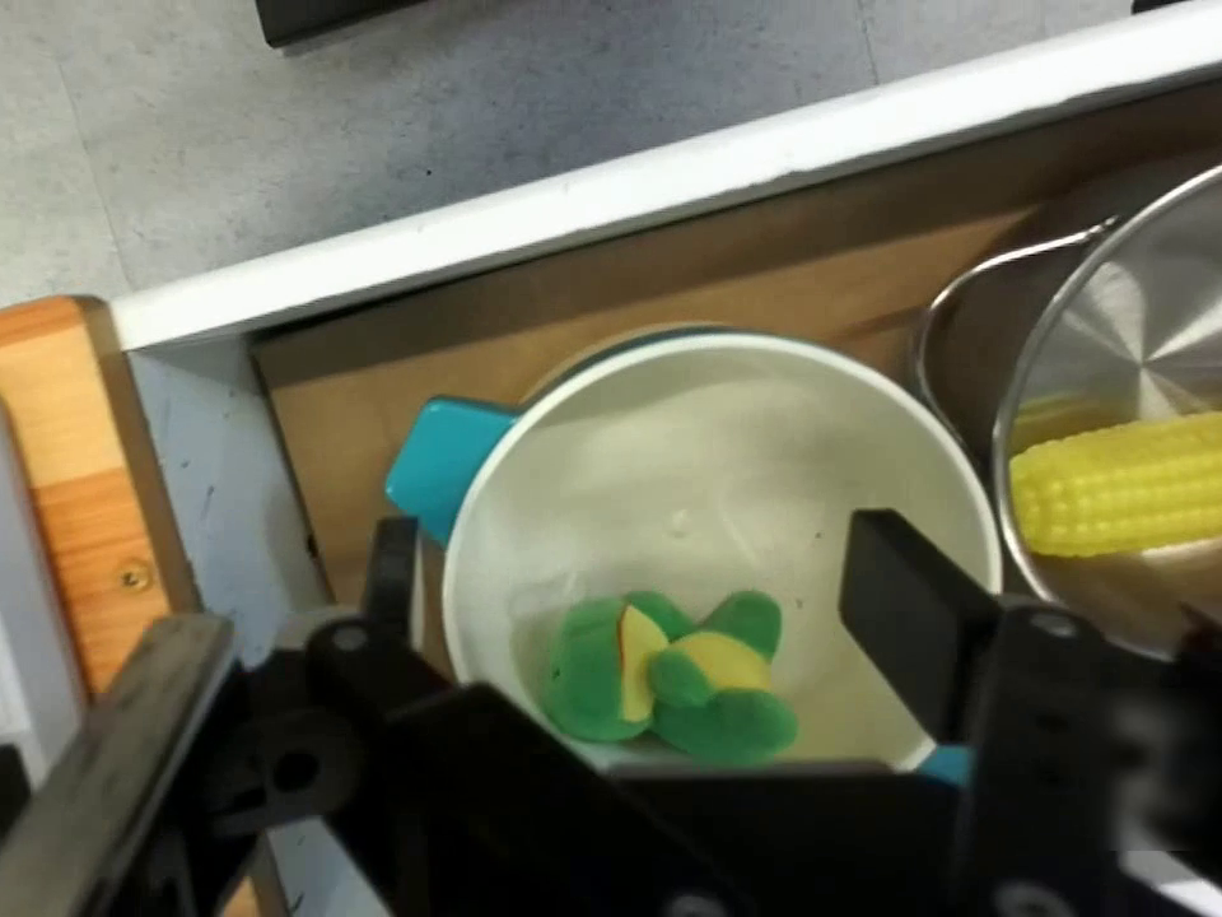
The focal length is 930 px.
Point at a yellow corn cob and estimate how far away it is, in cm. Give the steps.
Location: (1162, 484)
Endpoints: (1152, 420), (1168, 547)
Span in the image = √((1168 - 1152)² + (547 - 420)²) = 128 px
Physical span ≈ 3.2 cm
Depth = focal length × physical span / span in the image = 930 × 3.2 / 128 = 23.2 cm
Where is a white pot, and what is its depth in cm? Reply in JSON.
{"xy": [694, 446], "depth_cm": 24.5}
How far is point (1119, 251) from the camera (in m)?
0.233
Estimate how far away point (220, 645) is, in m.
0.113
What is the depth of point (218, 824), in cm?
10.3
